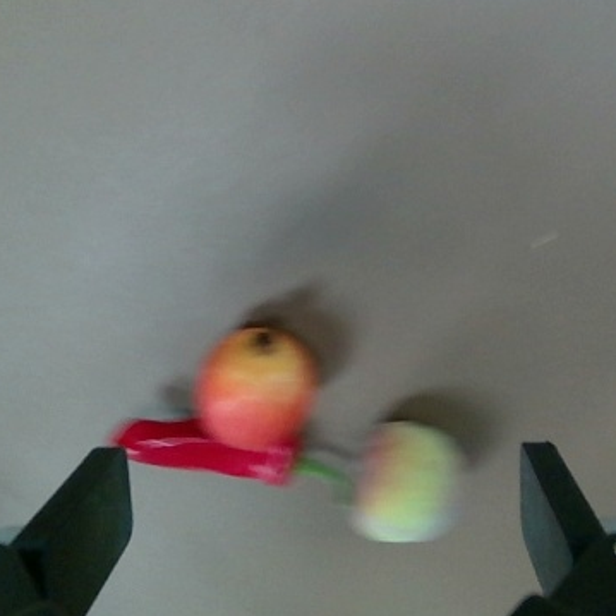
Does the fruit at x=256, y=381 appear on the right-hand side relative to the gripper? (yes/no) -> no
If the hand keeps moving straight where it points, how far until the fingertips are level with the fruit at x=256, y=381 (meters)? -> 0.260 metres
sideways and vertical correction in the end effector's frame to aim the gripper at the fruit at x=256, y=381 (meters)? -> 0.060 metres left, 0.080 metres down
